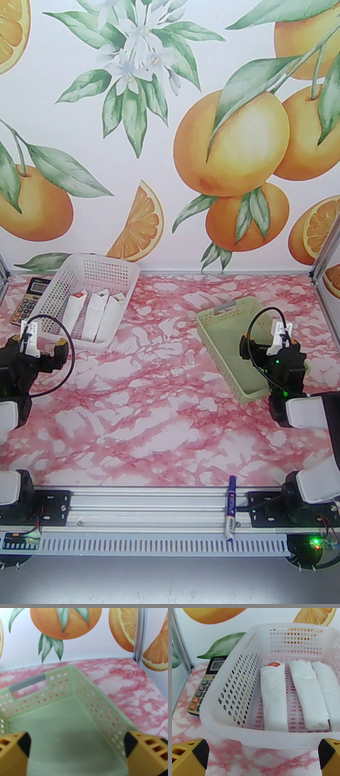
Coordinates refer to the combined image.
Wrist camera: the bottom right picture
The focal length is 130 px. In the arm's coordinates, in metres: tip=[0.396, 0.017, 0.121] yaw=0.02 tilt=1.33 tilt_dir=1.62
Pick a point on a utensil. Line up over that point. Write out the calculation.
Utensil: at (274, 664)
Where the gripper would land: (266, 769)
Error right in the picture ≈ 0.034 m
Error up in the picture ≈ 0.221 m
Picture right, in the arm's axes = (cos(yaw), sin(yaw)) = (cos(0.02), sin(0.02)) = (1.000, 0.020)
Picture up, in the arm's axes = (-sin(yaw), cos(yaw)) = (-0.020, 1.000)
Move = error right × picture right + error up × picture up = 0.034 × (1.000, 0.020) + 0.221 × (-0.020, 1.000) = (0.030, 0.222) m
Target = tip + move = (0.396, 0.017) + (0.030, 0.222) = (0.426, 0.239) m
Distance to move = √(0.030² + 0.222²) = 0.224 m
Lined up before moving (within 0.02 m)? 0.224 ≥ 0.02, so no
